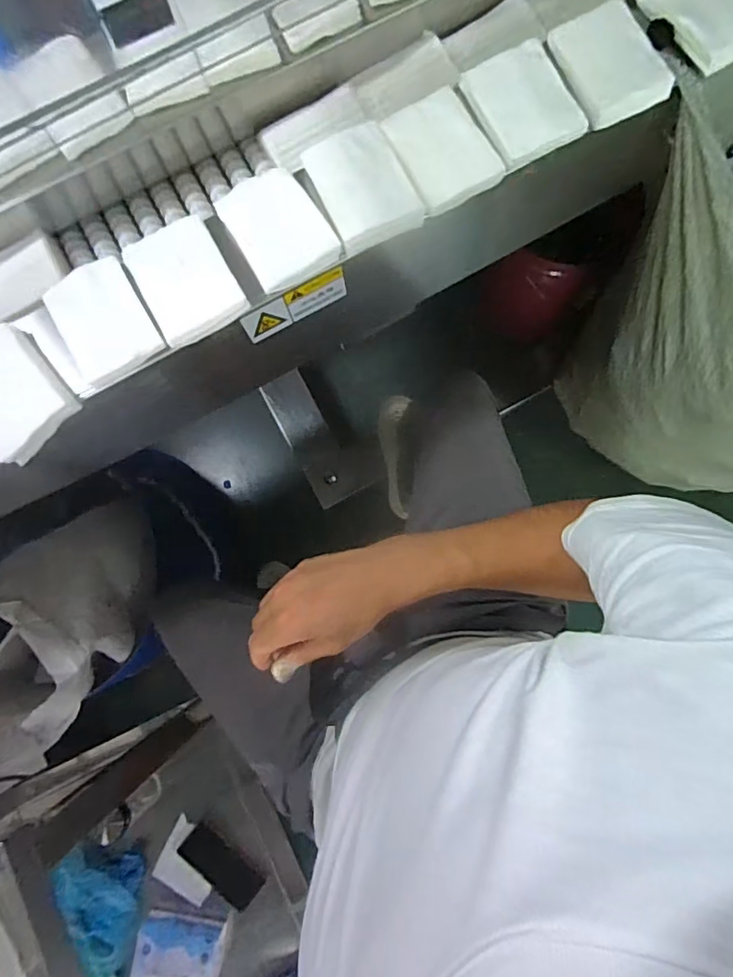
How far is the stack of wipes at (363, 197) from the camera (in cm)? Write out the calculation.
Opposite edges: (338, 132), (391, 238)
Real size across the line of sight: about 10.2 cm
Apparent size = sqrt((391 - 338)^2 + (238 - 132)^2) = 119 px
Focal length: about 510 px
Depth = focal length * real size / apparent size = 510 * 10.2 / 119 = 43.7 cm
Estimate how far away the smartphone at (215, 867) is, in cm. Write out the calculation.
Opposite edges: (187, 835), (255, 897)
Real size across the line of sight: about 16.3 cm
Apparent size = sqrt((255 - 187)^2 + (897 - 835)^2) = 92 px
Depth = focal length * real size / apparent size = 510 * 16.3 / 92 = 90.4 cm
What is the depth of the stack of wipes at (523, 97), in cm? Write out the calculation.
Opposite edges: (495, 55), (553, 151)
Real size across the line of sight: about 9.7 cm
Apparent size = sqrt((553 - 495)^2 + (151 - 55)^2) = 112 px
Depth = focal length * real size / apparent size = 510 * 9.7 / 112 = 44.2 cm
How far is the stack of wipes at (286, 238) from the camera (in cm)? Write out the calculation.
Opposite edges: (248, 179), (309, 279)
Real size across the line of sight: about 10.3 cm
Apparent size = sqrt((309 - 248)^2 + (279 - 179)^2) = 117 px
Depth = focal length * real size / apparent size = 510 * 10.3 / 117 = 44.9 cm
